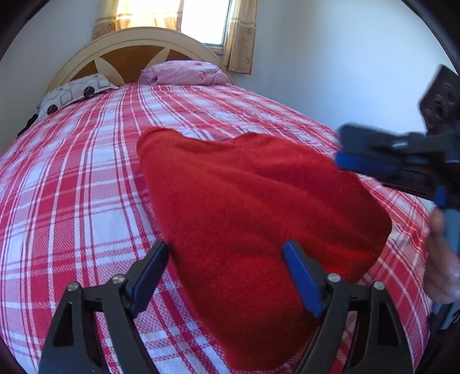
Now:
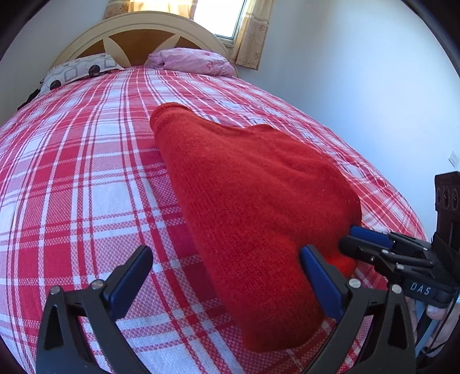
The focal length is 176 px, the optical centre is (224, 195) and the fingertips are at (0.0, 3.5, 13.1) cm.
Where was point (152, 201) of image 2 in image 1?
[147, 227]
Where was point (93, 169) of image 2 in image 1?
[91, 197]
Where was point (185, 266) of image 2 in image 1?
[179, 287]
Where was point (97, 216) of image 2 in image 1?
[98, 244]
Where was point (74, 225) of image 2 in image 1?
[78, 253]
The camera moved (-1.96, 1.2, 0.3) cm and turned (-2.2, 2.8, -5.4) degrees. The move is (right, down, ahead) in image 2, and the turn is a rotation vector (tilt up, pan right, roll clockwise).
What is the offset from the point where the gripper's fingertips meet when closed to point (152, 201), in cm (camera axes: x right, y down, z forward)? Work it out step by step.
Same point in image 1: (147, 227)
Lens distortion: too large to triangulate
Depth: about 16.0 cm
Right of the camera: about -6.9 cm
Down from the camera: about 0.6 cm
From the fingertips = (right, down, depth) - fingertips = (-6.9, 0.6, 16.0) - (0.0, 3.5, 13.1) = (-6.9, -2.9, 2.9) cm
Between the fingers? no
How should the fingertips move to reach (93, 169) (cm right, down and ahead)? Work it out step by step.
Same point in image 1: (91, 197)
Lens distortion: too large to triangulate
Depth: about 16.9 cm
Right of the camera: about -16.0 cm
Down from the camera: about -3.3 cm
From the fingertips = (right, down, depth) - fingertips = (-16.0, -3.3, 16.9) - (0.0, 3.5, 13.1) = (-16.0, -6.8, 3.8) cm
Between the fingers? no
